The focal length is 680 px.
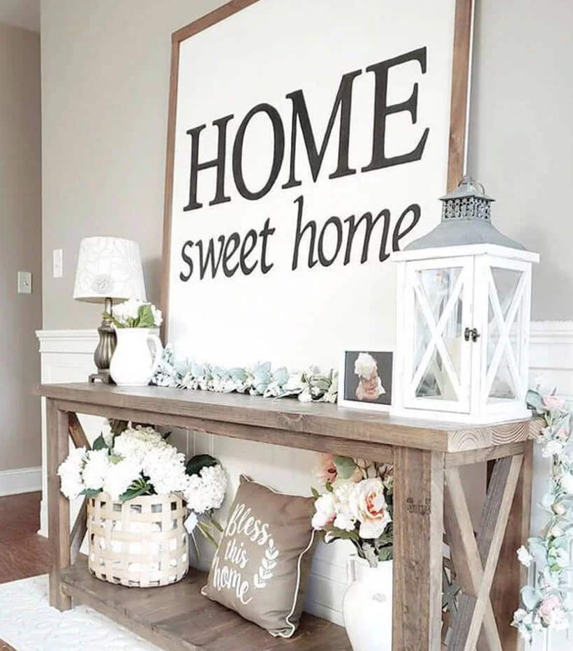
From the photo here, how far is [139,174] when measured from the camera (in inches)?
95.8

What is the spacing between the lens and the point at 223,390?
1.81 metres

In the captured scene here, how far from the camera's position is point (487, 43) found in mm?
1431

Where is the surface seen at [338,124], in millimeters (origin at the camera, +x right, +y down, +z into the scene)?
(130, -499, 1704)

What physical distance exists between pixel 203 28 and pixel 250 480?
1377 millimetres

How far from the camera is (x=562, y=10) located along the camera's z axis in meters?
1.31

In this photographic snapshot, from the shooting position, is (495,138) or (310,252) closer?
(495,138)

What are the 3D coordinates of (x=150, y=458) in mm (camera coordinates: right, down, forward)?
(-395, 386, 1957)

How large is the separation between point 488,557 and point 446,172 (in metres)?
0.78

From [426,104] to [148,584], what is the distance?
58.1 inches

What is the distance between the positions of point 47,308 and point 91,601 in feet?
4.67

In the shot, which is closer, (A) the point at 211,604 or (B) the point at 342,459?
(B) the point at 342,459

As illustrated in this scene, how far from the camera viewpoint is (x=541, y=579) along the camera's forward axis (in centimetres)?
121

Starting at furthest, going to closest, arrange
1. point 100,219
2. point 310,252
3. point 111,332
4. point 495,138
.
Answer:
point 100,219 > point 111,332 > point 310,252 > point 495,138

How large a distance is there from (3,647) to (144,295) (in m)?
1.09

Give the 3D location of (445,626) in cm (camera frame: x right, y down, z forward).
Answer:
(34, 64, 142)

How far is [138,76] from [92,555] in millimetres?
1632

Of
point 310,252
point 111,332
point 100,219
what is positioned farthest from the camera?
point 100,219

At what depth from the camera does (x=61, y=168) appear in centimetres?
285

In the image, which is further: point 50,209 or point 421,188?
point 50,209

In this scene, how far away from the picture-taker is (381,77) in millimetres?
1607

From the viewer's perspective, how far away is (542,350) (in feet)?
4.37

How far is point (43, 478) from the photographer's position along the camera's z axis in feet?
10.4
